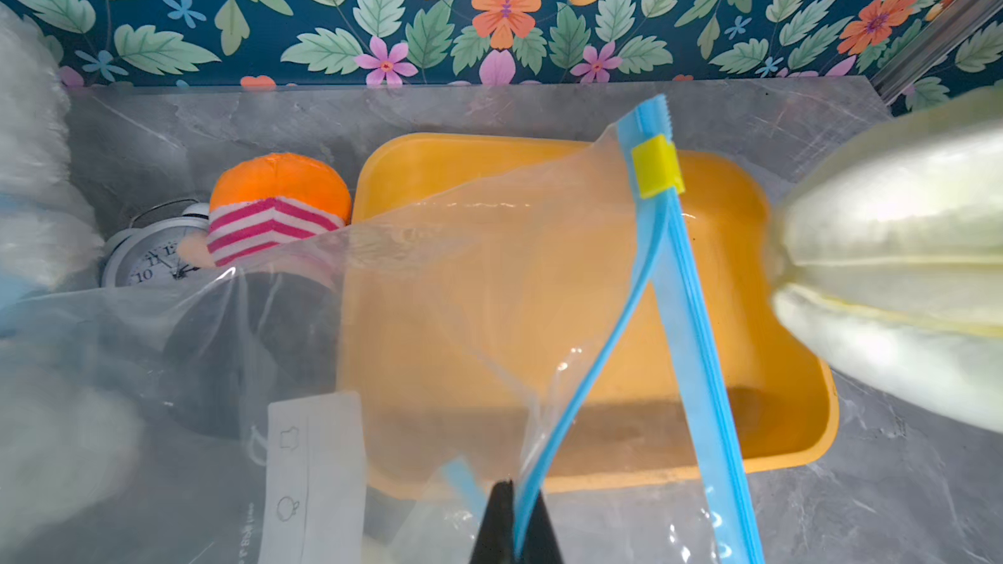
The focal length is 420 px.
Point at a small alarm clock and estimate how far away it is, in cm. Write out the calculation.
Location: (144, 260)
Edges: (147, 226), (169, 282)
Size in pixels = √((169 − 147)² + (282 − 226)²) = 60 px
Actual size ≈ 4.3 cm
Distance from the camera = focal length × actual size ÷ size in pixels = 420 × 4.3 ÷ 60 = 30.1 cm
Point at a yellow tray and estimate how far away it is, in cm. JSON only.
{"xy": [781, 386], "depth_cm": 34.4}
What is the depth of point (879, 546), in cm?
34.1
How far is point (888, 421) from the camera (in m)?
0.388
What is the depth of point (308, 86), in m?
0.443
